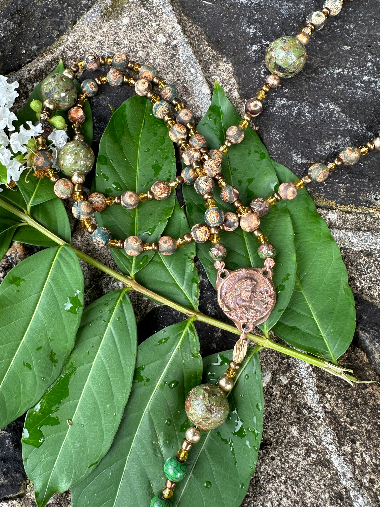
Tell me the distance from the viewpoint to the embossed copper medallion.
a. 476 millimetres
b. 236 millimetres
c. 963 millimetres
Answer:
b
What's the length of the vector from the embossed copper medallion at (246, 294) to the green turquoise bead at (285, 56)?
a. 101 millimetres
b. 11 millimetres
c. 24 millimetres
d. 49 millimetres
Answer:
a
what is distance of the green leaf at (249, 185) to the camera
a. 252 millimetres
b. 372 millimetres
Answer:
a
